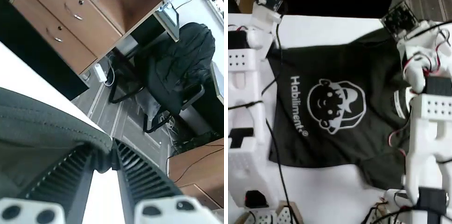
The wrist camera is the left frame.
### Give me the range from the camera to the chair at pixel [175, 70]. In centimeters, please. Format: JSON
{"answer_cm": 206.8}

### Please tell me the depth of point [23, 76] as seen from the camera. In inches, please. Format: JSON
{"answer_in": 15.3}

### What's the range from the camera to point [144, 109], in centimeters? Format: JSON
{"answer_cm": 233.1}

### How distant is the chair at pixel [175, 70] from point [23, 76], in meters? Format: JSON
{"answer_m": 1.882}

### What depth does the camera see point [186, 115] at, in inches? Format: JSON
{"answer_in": 106.9}

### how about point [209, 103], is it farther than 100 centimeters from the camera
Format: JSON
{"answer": true}

